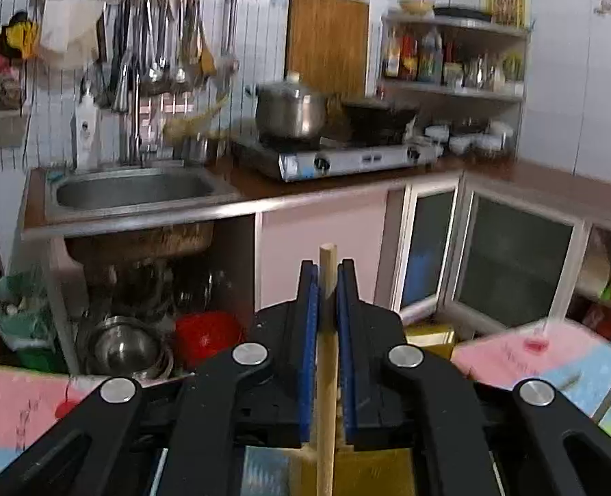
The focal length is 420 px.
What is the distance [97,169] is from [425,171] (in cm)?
117.3

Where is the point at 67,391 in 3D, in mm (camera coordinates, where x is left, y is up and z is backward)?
(264, -173, -402)

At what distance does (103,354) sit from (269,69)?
1227mm

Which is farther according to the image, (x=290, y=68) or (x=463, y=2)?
(x=463, y=2)

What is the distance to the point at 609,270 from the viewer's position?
123.7 cm

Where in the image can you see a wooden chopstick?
(325, 453)

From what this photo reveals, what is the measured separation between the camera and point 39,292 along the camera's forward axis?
120.5cm

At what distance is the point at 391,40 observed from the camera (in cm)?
183.8

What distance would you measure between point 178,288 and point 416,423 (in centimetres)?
153.0

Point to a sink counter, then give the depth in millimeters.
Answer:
(135, 193), 1097 millimeters

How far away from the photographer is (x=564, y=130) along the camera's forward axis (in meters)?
1.672

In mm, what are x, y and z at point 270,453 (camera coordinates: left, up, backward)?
(35, -203, -377)

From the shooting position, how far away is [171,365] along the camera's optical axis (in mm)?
1198

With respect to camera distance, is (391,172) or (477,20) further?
(477,20)

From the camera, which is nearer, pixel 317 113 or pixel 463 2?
pixel 317 113

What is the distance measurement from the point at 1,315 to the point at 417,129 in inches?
79.59

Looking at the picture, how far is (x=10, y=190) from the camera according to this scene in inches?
47.42

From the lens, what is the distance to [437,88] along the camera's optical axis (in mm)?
1774

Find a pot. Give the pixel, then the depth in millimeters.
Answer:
(293,111), 1280 millimeters

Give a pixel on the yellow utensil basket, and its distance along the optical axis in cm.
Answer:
[361, 494], 26.5 cm

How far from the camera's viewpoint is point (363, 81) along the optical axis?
183.9cm
